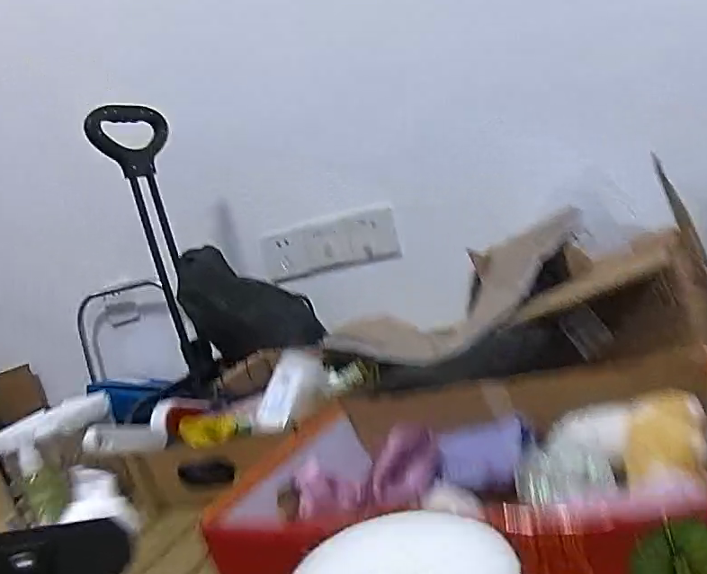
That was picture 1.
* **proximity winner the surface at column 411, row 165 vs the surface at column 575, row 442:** the surface at column 575, row 442
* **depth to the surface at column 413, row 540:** 132 millimetres
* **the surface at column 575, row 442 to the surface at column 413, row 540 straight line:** 342 millimetres
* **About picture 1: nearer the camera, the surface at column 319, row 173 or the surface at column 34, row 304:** the surface at column 319, row 173
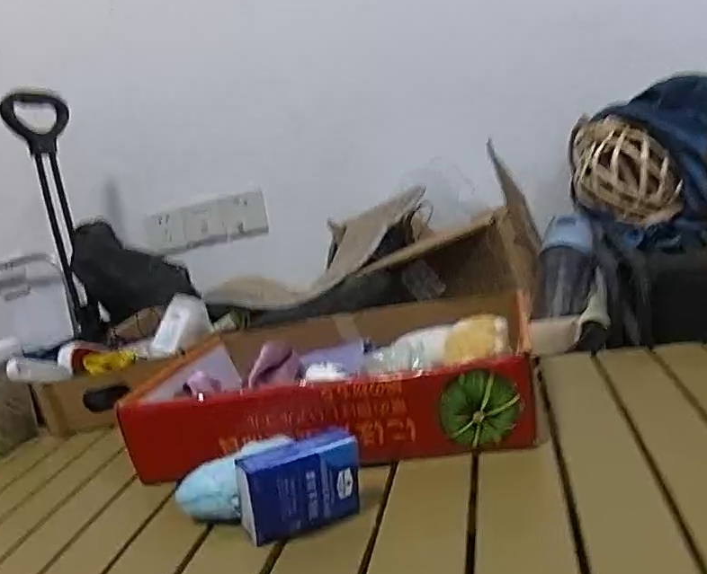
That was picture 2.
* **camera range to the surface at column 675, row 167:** 952 millimetres
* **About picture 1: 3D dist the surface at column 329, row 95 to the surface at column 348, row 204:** 199 millimetres
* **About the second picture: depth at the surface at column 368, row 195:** 1243 millimetres
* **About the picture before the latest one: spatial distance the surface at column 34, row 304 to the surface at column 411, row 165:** 944 millimetres
